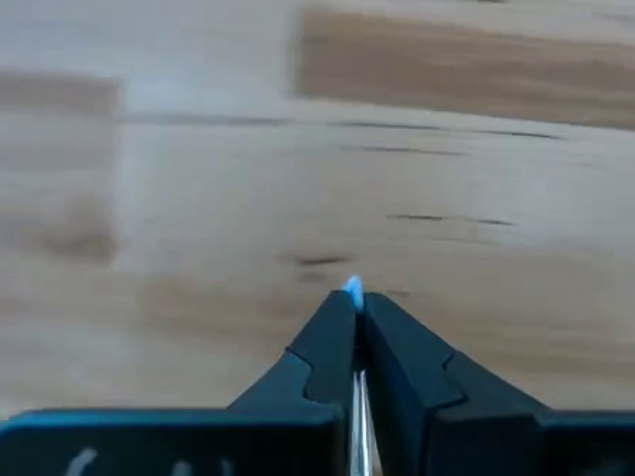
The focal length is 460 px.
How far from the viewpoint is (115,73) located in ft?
0.335

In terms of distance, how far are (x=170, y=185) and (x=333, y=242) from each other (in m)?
0.039

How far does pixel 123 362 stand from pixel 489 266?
0.090 metres

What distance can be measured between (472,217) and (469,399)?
0.053 meters

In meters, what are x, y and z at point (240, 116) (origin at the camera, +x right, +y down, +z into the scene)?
(-0.017, -0.027, 0.102)

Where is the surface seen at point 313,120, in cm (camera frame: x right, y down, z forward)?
(-0.1, -2.6, 10.2)

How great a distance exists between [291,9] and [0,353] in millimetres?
107

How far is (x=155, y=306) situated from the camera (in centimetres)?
11.0

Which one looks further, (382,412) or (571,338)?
(571,338)

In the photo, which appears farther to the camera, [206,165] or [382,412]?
[206,165]

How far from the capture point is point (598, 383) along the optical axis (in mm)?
108

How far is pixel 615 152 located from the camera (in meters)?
0.100

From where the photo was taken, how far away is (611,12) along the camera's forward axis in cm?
9.6

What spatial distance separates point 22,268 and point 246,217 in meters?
0.056

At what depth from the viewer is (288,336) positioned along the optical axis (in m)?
0.110

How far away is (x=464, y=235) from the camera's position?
104 millimetres

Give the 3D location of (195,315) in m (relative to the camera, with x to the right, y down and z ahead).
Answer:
(-0.029, 0.018, 0.110)

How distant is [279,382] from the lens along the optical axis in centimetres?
6.4

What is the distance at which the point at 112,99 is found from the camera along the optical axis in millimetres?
103
